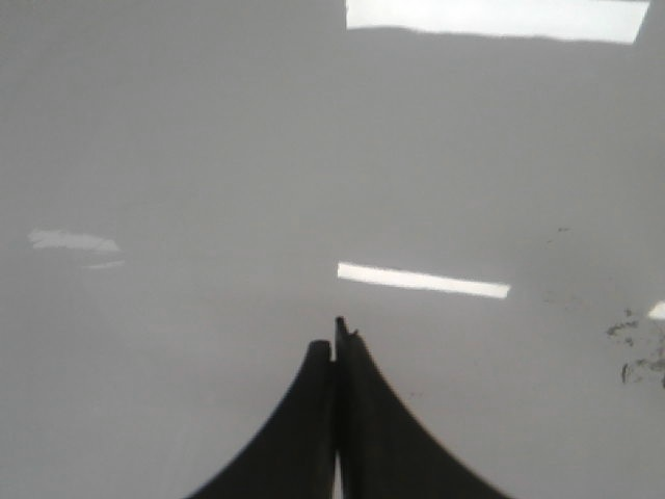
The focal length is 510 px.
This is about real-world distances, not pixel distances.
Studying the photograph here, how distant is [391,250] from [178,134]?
20.8cm

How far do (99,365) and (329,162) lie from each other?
258 mm

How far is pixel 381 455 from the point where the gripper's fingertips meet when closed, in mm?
47

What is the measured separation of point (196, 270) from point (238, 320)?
0.181 ft

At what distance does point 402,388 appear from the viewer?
410mm

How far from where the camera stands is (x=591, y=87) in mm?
415

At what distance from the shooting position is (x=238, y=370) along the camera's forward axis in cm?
42.3

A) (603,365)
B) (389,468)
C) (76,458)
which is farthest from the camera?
(76,458)

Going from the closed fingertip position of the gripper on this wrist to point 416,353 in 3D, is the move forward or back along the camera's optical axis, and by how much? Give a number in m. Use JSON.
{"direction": "forward", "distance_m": 0.294}

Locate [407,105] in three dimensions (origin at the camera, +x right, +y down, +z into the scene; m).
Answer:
(0.065, -0.110, 0.427)

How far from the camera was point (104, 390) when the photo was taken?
0.431 meters

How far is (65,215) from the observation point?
44.8 cm

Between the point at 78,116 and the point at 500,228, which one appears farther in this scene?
the point at 78,116

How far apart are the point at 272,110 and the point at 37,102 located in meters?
0.213

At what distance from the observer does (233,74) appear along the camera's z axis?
1.457 feet

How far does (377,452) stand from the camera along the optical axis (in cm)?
7.1

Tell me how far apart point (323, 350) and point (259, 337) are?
320 mm

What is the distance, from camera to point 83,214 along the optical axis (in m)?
0.447

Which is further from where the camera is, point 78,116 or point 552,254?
point 78,116

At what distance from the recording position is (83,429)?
16.90 inches

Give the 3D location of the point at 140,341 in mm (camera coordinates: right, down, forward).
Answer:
(-158, 87, 433)

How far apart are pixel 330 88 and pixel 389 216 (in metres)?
0.120

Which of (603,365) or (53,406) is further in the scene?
(53,406)

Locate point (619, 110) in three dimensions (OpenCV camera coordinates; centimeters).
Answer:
(23.1, -10.1, 41.1)

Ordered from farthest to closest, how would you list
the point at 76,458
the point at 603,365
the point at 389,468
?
the point at 76,458 > the point at 603,365 > the point at 389,468

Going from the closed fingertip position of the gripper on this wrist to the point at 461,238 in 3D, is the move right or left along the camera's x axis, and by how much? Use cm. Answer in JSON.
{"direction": "right", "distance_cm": 10.4}

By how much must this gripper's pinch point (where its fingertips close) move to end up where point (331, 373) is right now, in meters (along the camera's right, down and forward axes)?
(-0.002, -0.006, -0.021)
